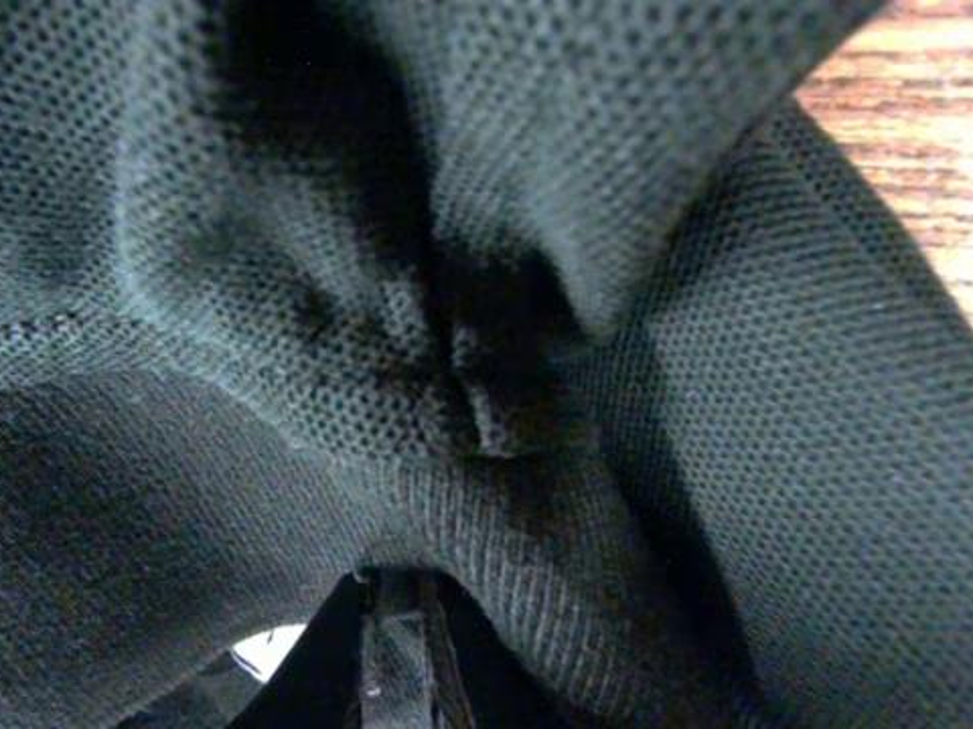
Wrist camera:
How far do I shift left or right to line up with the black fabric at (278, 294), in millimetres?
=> Around 14mm left.
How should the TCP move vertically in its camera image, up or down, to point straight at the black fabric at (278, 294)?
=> Up from the camera's view.
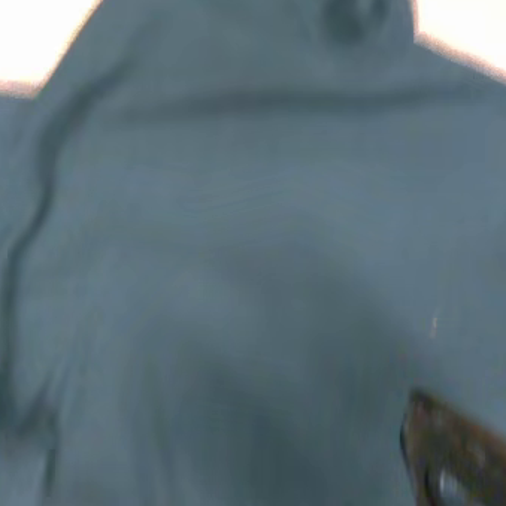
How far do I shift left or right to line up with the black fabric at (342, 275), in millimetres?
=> Around 92mm right.
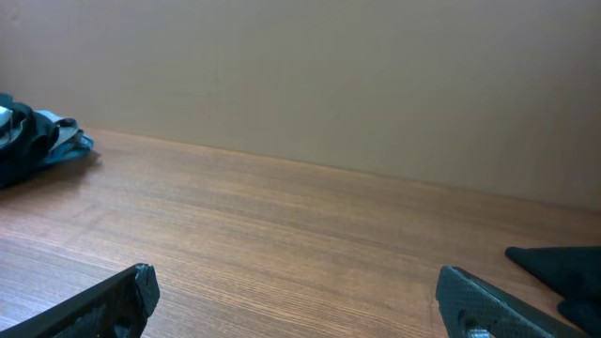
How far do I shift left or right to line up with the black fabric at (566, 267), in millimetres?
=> Around 324mm right.
